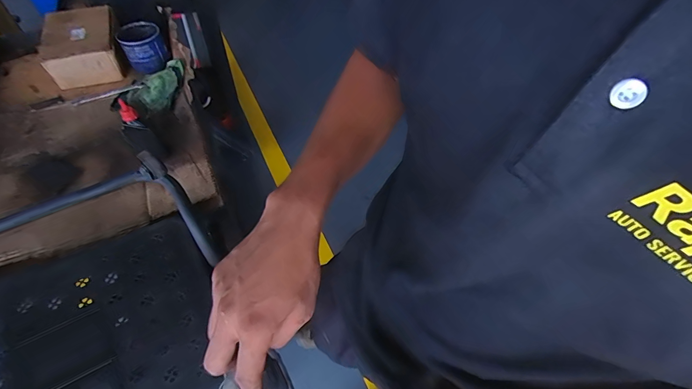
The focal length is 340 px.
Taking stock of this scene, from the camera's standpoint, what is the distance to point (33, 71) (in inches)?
35.20

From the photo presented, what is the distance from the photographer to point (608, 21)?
0.137 metres

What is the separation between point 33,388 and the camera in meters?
0.404

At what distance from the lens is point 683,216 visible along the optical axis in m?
0.150

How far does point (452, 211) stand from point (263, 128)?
1.979m

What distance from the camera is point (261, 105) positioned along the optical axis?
207.8 cm

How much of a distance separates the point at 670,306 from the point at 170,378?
48.7 cm

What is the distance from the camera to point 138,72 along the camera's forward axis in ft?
2.965

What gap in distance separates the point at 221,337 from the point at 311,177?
157mm

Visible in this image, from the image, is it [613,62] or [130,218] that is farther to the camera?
[130,218]

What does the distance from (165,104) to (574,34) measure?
0.843m

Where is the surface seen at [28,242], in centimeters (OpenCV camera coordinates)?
(-55.0, 8.4, 59.1)

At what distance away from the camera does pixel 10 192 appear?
0.658m

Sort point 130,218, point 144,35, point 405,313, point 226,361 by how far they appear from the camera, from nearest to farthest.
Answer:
point 226,361, point 405,313, point 130,218, point 144,35

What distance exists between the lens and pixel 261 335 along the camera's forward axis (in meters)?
0.271

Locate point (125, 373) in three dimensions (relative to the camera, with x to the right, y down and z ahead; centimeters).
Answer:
(-27.0, 21.9, 41.7)

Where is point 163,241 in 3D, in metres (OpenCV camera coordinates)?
(-0.278, 0.072, 0.519)

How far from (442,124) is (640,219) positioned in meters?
0.128

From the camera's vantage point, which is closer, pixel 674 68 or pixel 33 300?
pixel 674 68

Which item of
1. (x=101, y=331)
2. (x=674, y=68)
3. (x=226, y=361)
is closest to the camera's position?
(x=674, y=68)

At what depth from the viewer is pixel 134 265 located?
0.489 m
